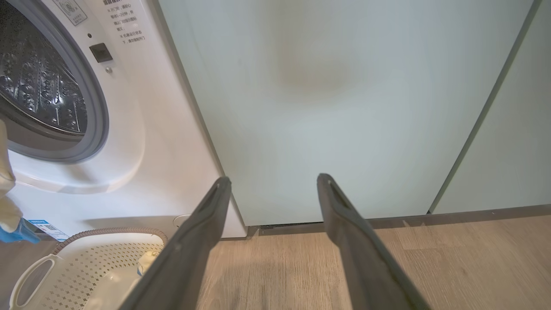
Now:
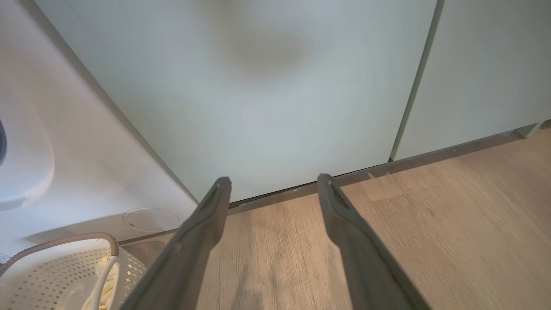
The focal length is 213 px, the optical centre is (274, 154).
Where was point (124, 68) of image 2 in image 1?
[225, 103]
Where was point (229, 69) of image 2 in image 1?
[305, 115]
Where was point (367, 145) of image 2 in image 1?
[409, 194]
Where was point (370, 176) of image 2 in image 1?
[405, 224]
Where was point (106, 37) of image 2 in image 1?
[221, 79]
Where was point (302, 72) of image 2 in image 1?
[364, 125]
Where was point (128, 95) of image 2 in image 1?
[221, 122]
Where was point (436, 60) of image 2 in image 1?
[486, 130]
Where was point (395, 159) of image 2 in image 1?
[434, 212]
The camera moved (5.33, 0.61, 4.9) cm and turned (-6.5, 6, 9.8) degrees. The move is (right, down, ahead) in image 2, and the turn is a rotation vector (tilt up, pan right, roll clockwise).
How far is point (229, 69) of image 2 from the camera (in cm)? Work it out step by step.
Match in image 1: (305, 115)
Lens distortion: small
Without the rotation = (305, 115) rotated by (6.5, -6, -9.8) degrees = (274, 87)
Disparity in x = 274 - 229 = 45 px
Pixels from centre = 274 - 274 = 0 px
Depth = (focal length * move right - pixels from centre * move ahead) / disparity = (213 * 5.33 - 0 * 4.9) / 45 = (1135.29 - 0) / 45 = 1135.29 / 45 = 25.2 cm
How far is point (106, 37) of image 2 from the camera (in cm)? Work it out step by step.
Match in image 1: (221, 79)
Lens distortion: too large to triangulate
Estimated depth: about 20.2 cm
